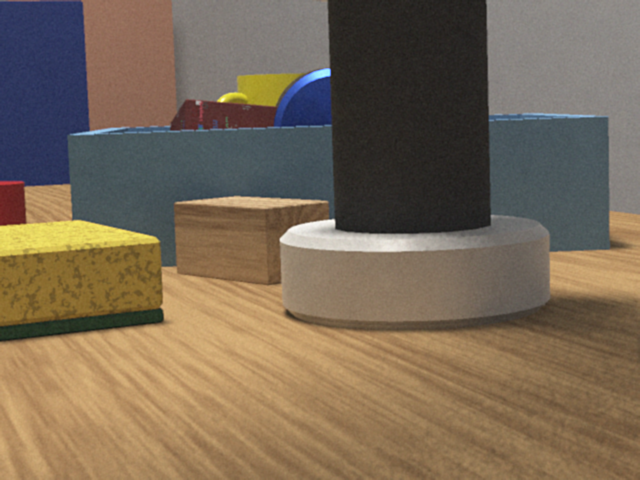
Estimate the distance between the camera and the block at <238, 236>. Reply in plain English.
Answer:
Roughly 63.6cm from the viewpoint.
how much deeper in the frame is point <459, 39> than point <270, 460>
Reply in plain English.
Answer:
Just about 18.6cm.
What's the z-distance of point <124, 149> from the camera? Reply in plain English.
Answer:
70.1cm or so.
